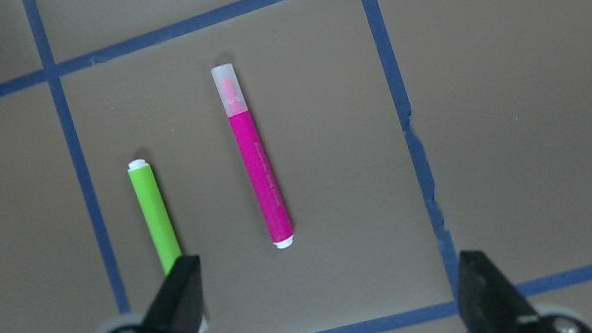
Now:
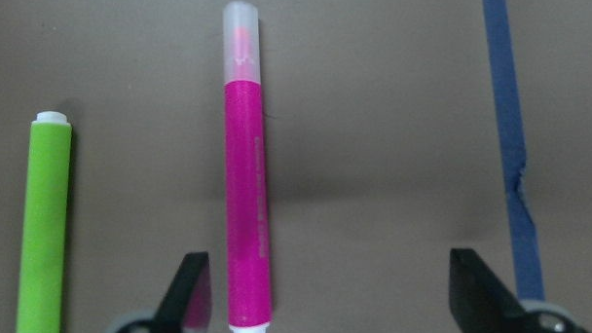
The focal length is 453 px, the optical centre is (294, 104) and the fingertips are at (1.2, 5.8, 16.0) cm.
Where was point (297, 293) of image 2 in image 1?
[304, 216]
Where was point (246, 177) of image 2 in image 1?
[258, 167]
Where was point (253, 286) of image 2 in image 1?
[279, 221]
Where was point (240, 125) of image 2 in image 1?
[245, 140]
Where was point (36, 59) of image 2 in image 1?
[111, 130]
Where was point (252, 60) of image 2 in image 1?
[238, 99]
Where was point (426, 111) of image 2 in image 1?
[349, 97]
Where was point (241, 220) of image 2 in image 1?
[262, 190]
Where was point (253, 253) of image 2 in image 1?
[273, 204]
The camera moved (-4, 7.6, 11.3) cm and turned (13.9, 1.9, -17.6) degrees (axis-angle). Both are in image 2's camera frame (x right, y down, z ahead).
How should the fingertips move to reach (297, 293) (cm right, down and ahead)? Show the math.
Match in image 1: (304, 216)
Lens distortion: small
Corrected for the turn = (304, 216) rotated by (-13.9, -1.9, 17.6) degrees = (234, 336)
Disparity in x = 234 − 297 = -63 px
Pixels from centre = 234 − 294 = -60 px
Depth = (focal length × move right − pixels from centre × move ahead) / disparity = (453 × (-4) − (-60) × 11.3) / (-63) = (-1812 − (-678)) / (-63) = -1134 / (-63) = 18.0 cm
Right of the camera = (x − centre x) × depth / focal length = (297 − 294) × 18.0 / 453 = 0.1 cm
Down from the camera = (y − centre y) × depth / focal length = (293 − 104) × 18.0 / 453 = 7.5 cm
Offset = (right, down, depth) − fingertips = (0.1, 7.5, 18.0) − (1.2, 5.8, 16.0) = (-1.1, 1.7, 2.0) cm
Between the fingers? no
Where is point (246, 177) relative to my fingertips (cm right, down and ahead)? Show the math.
Match in image 1: (258, 167)
Lens distortion: small
Corrected for the turn = (258, 167) rotated by (-13.9, -1.9, 17.6) degrees = (204, 266)
Disparity in y = 266 − 177 = 89 px
Pixels from centre = 266 − 104 = 162 px
Depth = (focal length × move down − pixels from centre × move ahead) / disparity = (453 × 7.6 − 162 × 11.3) / 89 = (3442.8 − 1830.6) / 89 = 1612.2 / 89 = 18.1 cm
Right of the camera = (x − centre x) × depth / focal length = (246 − 294) × 18.1 / 453 = -1.9 cm
Down from the camera = (y − centre y) × depth / focal length = (177 − 104) × 18.1 / 453 = 2.9 cm
Offset = (right, down, depth) − fingertips = (-1.9, 2.9, 18.1) − (1.2, 5.8, 16.0) = (-3.1, -2.9, 2.1) cm
Between the fingers? no
